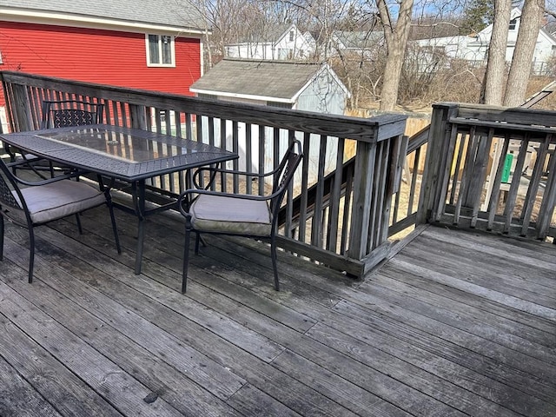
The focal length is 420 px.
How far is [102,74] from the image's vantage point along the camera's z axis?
43.8ft

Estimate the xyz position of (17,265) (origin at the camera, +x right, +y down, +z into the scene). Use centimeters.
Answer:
(-159, 35, 257)

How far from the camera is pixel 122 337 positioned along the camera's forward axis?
195 cm

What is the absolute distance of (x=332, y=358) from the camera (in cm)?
185

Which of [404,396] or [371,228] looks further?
[371,228]

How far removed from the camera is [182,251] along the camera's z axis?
282 cm

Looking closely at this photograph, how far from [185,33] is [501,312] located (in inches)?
574

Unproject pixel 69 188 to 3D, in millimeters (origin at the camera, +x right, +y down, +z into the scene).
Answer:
(-1314, -123, 2648)

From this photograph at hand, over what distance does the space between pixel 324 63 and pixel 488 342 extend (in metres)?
10.4

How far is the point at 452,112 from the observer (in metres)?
3.21

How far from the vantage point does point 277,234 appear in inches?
108

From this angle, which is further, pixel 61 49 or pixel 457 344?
pixel 61 49

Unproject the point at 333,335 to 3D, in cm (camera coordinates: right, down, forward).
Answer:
(26, 61, 200)

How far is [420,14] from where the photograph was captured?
11867mm

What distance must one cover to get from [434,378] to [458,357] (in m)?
0.20

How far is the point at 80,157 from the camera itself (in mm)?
2463

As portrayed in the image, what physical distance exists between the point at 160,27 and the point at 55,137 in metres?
12.1

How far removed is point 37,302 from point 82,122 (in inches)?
84.6

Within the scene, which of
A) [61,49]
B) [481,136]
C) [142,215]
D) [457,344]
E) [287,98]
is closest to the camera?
[457,344]

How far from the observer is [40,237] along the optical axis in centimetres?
297

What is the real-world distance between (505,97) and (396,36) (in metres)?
3.37

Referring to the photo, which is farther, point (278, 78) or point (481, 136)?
point (278, 78)

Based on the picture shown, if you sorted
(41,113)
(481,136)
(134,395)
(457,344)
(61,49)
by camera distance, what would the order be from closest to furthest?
(134,395) → (457,344) → (481,136) → (41,113) → (61,49)
